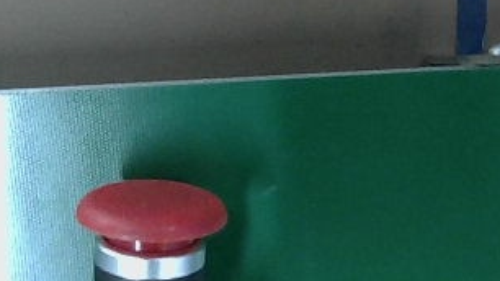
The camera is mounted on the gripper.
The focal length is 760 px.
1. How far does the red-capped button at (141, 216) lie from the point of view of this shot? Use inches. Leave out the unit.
7.5
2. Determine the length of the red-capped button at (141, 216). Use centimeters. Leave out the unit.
3.9
